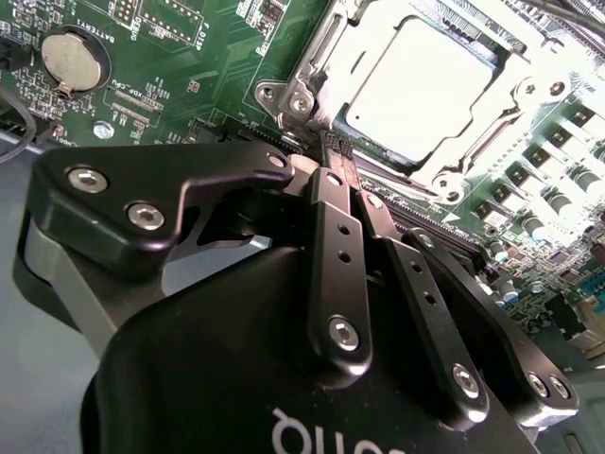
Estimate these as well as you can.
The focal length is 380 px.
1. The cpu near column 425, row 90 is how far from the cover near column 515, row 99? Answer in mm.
35 mm
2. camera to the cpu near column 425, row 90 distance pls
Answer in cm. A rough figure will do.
13 cm
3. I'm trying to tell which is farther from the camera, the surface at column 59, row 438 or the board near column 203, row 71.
the surface at column 59, row 438
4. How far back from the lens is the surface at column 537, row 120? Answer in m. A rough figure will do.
0.15 m
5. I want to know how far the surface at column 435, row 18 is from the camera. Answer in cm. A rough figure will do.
12 cm
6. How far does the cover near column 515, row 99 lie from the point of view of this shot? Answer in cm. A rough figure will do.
14 cm
